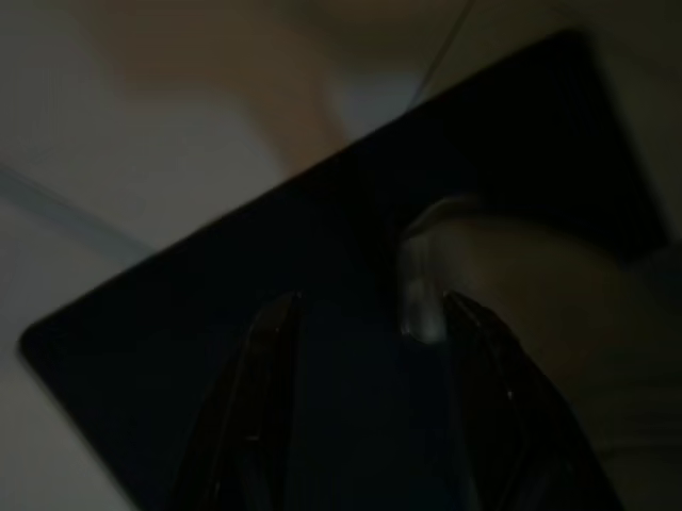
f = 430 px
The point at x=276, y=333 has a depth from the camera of 8.2 cm.
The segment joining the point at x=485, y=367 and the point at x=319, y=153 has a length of 15.7 cm.
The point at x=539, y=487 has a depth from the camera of 6.5 cm.
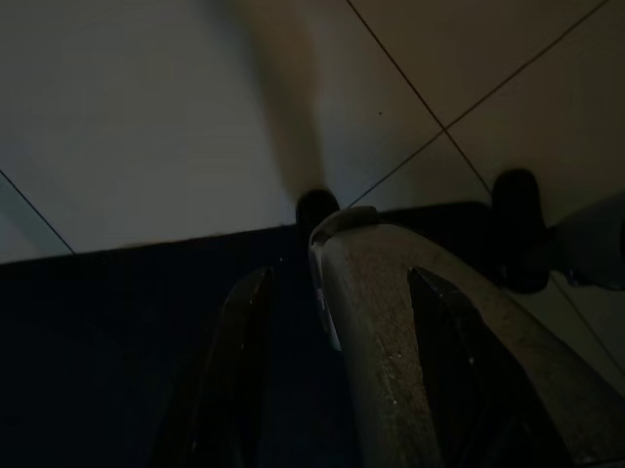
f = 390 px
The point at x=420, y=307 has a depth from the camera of 10.4 cm.
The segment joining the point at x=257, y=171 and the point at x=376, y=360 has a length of 48.7 cm.
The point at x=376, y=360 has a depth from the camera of 11.7 cm.
